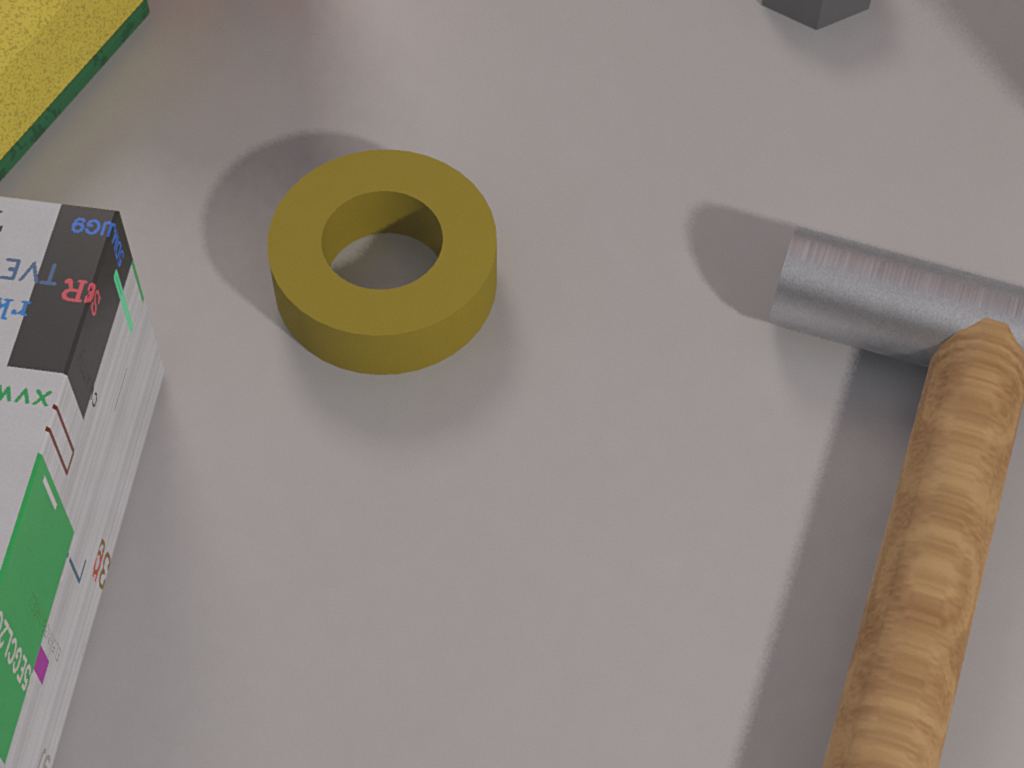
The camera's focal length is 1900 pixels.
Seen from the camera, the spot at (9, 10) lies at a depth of 51.6 cm.
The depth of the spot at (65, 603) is 43.5 cm.
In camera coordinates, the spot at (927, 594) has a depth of 43.8 cm.
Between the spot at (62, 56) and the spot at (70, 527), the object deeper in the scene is the spot at (62, 56).
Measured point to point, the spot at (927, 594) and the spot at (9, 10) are 28.8 cm apart.
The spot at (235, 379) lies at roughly 49.7 cm from the camera.
